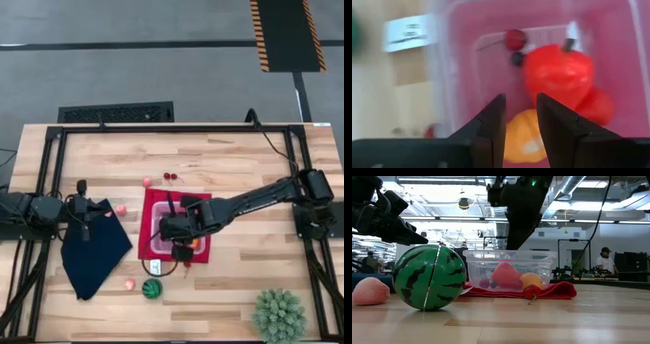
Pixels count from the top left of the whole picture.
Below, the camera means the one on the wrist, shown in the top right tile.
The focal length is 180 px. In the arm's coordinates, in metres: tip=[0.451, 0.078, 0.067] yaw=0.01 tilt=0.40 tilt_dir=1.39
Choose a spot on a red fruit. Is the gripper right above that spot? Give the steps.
Red fruit: pixel (559, 73)
Going straight down, the gripper lands at: (508, 89)
Error right in the image ≈ 0.032 m
Error up in the image ≈ 0.016 m
Image right, in the arm's axes = (cos(yaw), sin(yaw)) = (cos(0.01), sin(0.01)) = (1.000, 0.010)
Image up, in the arm's axes = (-sin(yaw), cos(yaw)) = (-0.010, 1.000)
Move = error right × image right + error up × image up = 0.032 × (1.000, 0.010) + 0.016 × (-0.010, 1.000) = (0.032, 0.016) m
Target = tip + move = (0.451, 0.078) + (0.032, 0.016) = (0.483, 0.094) m
Distance to move = √(0.032² + 0.016²) = 0.036 m
Lined up (within 0.02 m)? 0.036 ≥ 0.02, so no
